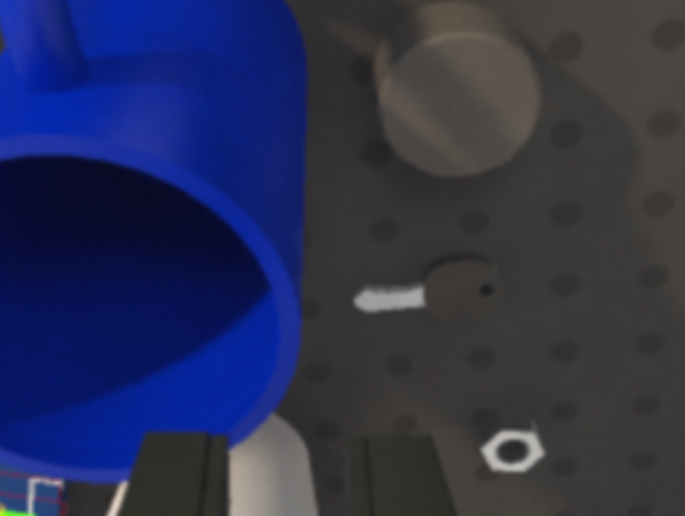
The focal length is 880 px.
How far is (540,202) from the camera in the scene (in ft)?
0.759

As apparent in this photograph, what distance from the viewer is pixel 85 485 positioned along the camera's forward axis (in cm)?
29.3

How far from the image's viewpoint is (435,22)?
0.617ft

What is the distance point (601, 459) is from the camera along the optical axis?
0.289m

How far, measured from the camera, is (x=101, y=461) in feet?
0.499
